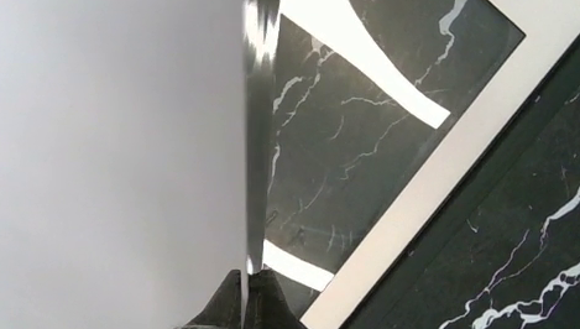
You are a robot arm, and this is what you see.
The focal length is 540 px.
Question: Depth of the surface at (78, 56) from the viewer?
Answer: 289 mm.

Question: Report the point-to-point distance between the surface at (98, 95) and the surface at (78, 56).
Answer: 22 mm.

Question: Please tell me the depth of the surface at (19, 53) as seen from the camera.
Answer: 286 mm.

